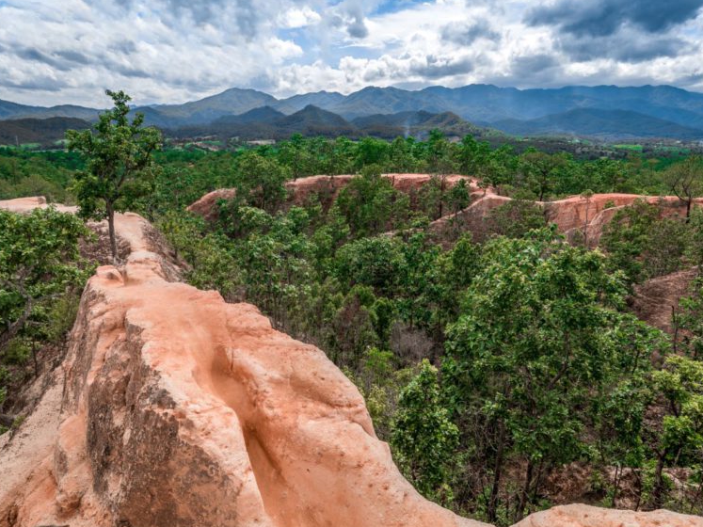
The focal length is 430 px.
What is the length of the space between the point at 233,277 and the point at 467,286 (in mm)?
14292

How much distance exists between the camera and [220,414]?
685 cm

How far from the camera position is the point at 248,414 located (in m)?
7.98

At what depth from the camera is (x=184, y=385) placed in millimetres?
7085

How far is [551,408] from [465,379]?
2.77m

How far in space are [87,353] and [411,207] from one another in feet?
178

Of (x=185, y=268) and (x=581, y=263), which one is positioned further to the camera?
(x=185, y=268)

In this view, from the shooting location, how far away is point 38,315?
17881 millimetres

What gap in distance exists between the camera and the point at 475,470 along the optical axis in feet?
63.5

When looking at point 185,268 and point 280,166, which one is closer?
point 185,268

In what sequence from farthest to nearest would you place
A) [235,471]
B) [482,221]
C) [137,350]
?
1. [482,221]
2. [137,350]
3. [235,471]

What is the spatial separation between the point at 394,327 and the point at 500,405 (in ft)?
52.5

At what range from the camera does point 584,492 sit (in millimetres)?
18561

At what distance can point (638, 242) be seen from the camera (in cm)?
3496

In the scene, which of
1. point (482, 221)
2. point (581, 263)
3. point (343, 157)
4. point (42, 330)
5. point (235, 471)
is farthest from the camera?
point (343, 157)

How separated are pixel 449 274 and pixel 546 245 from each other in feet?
42.9

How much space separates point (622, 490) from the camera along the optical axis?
1831 centimetres

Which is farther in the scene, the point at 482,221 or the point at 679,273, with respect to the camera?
the point at 482,221

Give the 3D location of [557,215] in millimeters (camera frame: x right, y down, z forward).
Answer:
(24789, -5766, 52218)

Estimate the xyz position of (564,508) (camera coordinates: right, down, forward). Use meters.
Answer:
(3.37, 3.88, 6.97)

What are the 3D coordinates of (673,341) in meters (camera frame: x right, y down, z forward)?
(19.48, 4.67, 26.47)

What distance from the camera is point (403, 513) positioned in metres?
7.11

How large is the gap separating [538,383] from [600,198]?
4614 cm
